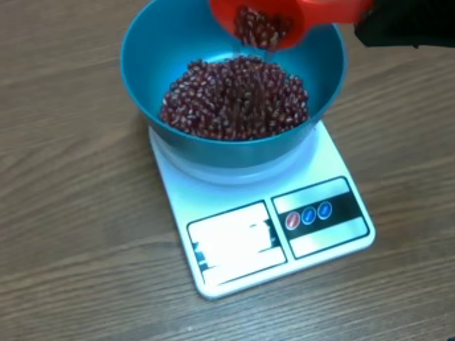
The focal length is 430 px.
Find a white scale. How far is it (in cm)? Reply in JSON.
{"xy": [273, 217], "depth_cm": 35.3}
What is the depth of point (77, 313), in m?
0.337
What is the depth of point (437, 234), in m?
0.369
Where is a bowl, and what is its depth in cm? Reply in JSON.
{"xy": [175, 36], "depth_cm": 36.8}
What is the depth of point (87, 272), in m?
0.352
